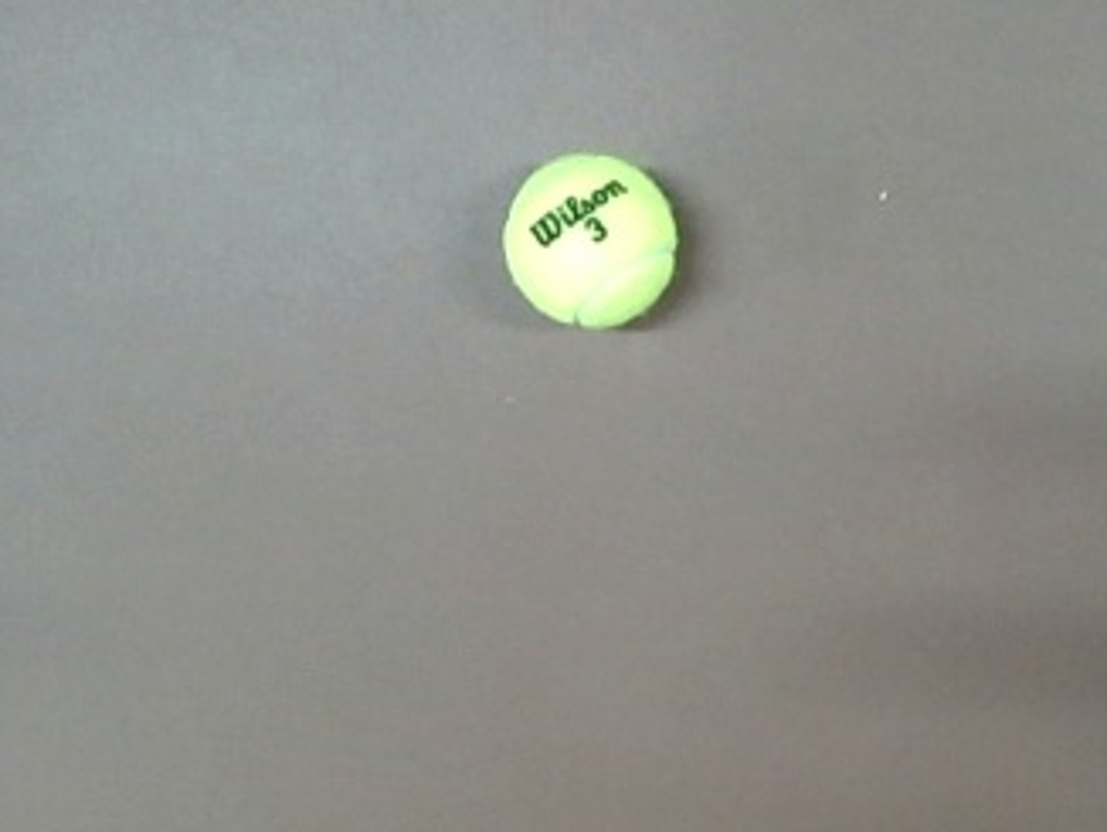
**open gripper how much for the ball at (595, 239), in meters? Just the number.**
0.069

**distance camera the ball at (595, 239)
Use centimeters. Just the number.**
50.7

